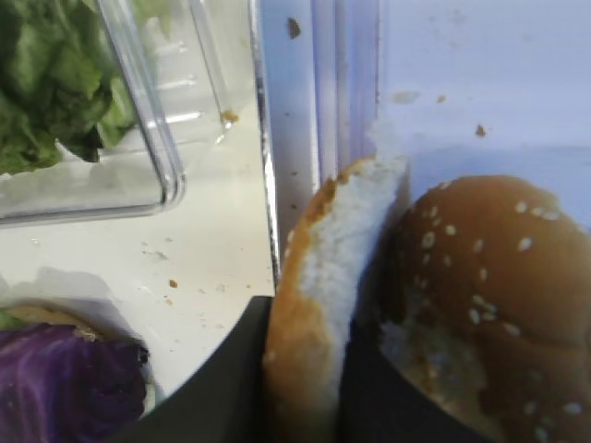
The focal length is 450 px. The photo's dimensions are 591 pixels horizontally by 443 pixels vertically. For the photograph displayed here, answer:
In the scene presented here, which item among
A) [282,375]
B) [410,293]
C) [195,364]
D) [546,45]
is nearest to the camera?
[282,375]

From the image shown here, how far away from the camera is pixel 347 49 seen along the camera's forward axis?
14.2 cm

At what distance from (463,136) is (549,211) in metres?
0.057

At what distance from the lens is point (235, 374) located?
0.252 ft

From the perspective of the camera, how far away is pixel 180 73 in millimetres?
157

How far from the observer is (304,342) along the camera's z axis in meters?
0.081

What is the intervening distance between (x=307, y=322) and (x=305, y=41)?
9.6 cm

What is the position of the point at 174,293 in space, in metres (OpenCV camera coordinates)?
(-0.055, 0.038, 0.202)

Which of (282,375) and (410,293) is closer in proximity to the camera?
(282,375)

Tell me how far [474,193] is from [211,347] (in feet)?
0.499

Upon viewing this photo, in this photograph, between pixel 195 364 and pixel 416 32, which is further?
pixel 195 364

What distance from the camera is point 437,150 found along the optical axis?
14.8 centimetres

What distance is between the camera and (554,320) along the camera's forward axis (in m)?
0.083

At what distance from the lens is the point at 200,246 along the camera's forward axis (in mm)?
187

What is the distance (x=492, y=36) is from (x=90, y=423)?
220mm

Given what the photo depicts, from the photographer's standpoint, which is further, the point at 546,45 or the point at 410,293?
the point at 546,45

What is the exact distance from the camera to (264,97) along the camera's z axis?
15.3cm

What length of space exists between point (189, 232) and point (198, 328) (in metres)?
0.050

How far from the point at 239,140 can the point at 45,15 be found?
70 millimetres

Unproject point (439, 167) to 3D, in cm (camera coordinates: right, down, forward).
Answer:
(4.7, -1.3, 15.0)

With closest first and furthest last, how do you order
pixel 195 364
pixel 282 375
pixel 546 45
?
pixel 282 375 → pixel 546 45 → pixel 195 364

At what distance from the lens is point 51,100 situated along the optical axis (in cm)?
15.4

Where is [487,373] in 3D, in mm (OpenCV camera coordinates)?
(37, 32, 88)
